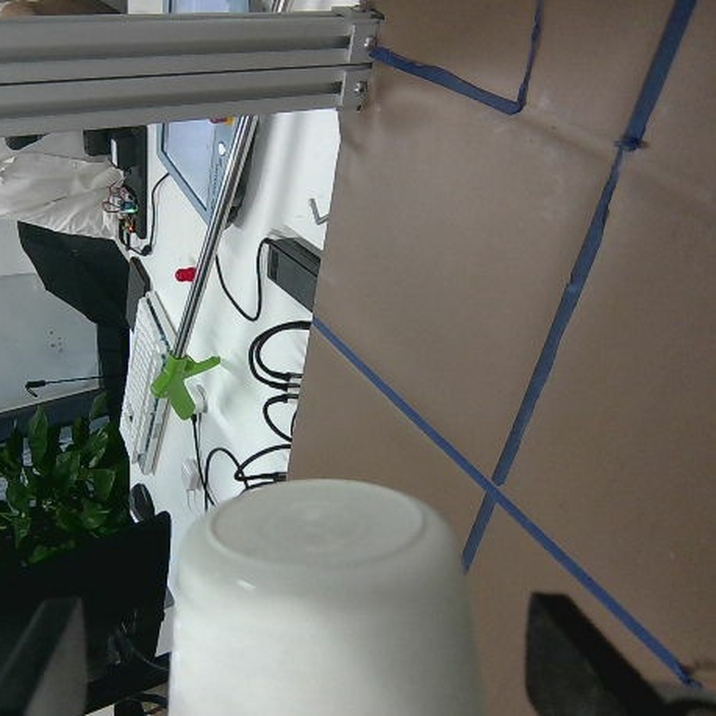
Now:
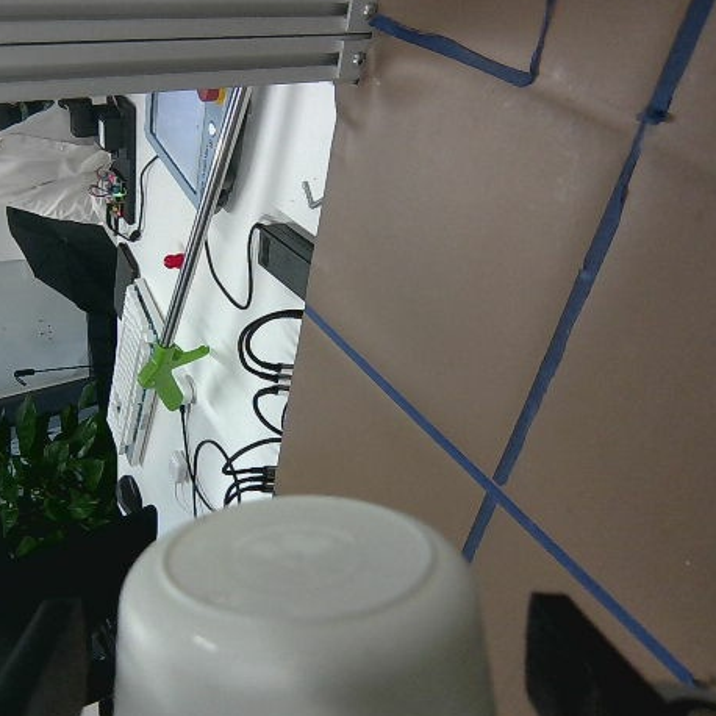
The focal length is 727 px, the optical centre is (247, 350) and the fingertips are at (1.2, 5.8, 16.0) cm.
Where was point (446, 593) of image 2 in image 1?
[434, 548]
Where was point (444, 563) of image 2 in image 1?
[432, 526]
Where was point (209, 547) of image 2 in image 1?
[246, 518]
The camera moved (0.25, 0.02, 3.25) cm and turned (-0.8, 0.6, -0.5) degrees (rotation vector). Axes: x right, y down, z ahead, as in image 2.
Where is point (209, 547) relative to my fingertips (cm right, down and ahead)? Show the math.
In image 1: (246, 518)
Lens distortion: small
Without the rotation = (246, 518) rotated by (0.8, -0.6, 0.5) degrees = (237, 507)
Parallax in y = 507 − 547 = -40 px
Pixels from centre = 507 − 350 = 157 px
Depth = (focal length × move down − pixels from centre × move ahead) ÷ parallax = (727 × 0.02 − 157 × 3.25) ÷ (-40) = (14.54 − 510.25) ÷ (-40) = -495.71 ÷ (-40) = 12.4 cm
Right of the camera = (x − centre x) × depth ÷ focal length = (209 − 247) × 12.4 ÷ 727 = -0.6 cm
Down from the camera = (y − centre y) × depth ÷ focal length = (547 − 350) × 12.4 ÷ 727 = 3.4 cm
From the fingertips = (right, down, depth) − fingertips = (-0.6, 3.4, 12.4) − (1.2, 5.8, 16.0) = (-1.8, -2.4, -3.6) cm
Would the fingertips close on that exact spot? no
